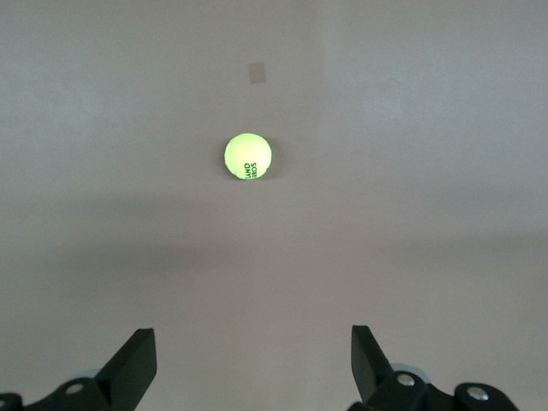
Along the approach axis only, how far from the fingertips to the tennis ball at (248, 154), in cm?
about 31.2 cm

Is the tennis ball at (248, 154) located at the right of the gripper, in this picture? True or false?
false

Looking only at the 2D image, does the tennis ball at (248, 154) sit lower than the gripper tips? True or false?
false

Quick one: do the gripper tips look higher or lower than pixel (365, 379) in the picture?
higher

